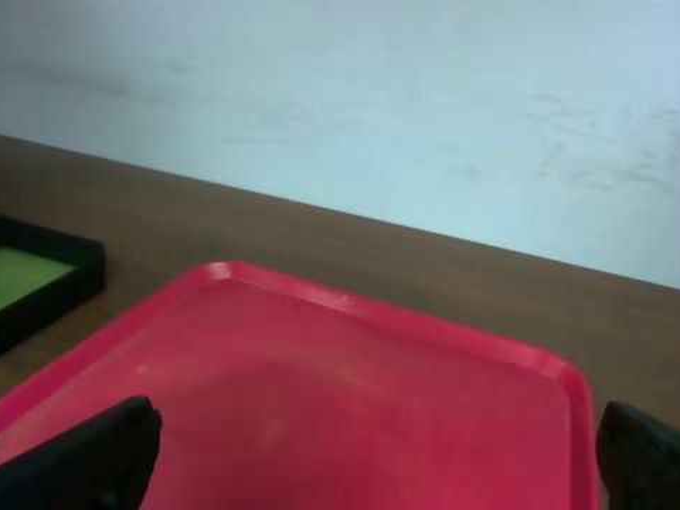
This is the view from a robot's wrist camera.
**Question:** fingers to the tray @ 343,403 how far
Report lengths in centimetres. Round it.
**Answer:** 29 centimetres

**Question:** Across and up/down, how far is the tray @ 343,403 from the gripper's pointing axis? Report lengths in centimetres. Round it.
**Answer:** left: 3 centimetres and down: 20 centimetres

